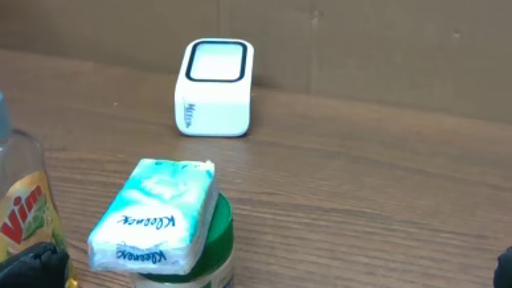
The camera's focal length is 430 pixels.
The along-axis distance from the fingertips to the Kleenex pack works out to 9.4 cm.
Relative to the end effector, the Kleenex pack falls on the left.
